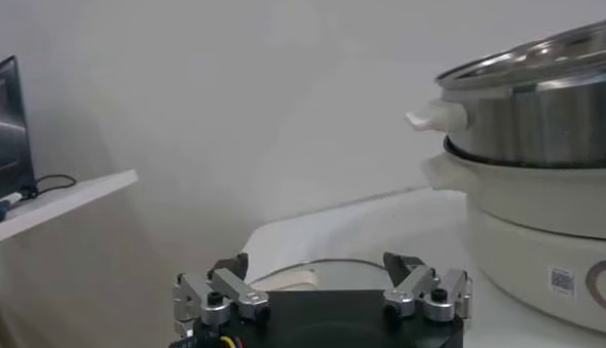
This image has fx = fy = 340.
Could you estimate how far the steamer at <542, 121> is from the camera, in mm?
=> 232
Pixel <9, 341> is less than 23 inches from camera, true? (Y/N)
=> N.
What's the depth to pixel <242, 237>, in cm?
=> 76.7
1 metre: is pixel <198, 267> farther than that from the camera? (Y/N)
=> N.
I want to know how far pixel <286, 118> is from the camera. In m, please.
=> 0.680
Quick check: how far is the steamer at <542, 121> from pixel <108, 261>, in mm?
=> 936
